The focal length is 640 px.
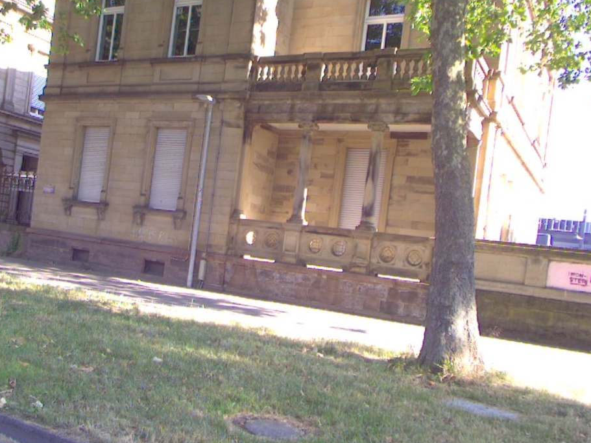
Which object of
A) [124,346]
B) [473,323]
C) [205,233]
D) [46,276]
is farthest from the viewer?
[205,233]

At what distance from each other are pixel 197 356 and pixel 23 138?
22592 mm

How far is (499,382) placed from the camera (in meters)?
7.49

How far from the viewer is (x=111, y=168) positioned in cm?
1708

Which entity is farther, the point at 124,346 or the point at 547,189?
the point at 547,189

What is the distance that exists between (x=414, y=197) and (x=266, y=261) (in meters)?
3.85

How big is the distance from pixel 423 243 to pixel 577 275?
2814 mm

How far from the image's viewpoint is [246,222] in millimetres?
15302

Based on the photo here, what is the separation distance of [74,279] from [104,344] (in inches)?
302

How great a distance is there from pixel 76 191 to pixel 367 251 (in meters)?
8.69

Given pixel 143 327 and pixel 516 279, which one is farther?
pixel 516 279

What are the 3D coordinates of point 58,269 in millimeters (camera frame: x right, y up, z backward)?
(-6358, -1226, -16515)

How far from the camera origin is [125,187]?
1681cm

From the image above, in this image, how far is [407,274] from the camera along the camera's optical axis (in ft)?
44.6

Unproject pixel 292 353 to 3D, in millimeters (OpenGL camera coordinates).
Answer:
(-39, -1601, -8027)

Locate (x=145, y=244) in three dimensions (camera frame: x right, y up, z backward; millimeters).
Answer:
(-3897, -587, -16312)

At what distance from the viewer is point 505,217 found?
19.1m

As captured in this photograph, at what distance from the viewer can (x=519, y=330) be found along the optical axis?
12.7 metres

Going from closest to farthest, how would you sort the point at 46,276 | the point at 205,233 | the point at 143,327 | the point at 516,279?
the point at 143,327, the point at 516,279, the point at 46,276, the point at 205,233

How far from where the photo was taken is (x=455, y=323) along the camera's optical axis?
300 inches

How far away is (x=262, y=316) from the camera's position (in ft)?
38.1

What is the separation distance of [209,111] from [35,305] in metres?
7.80
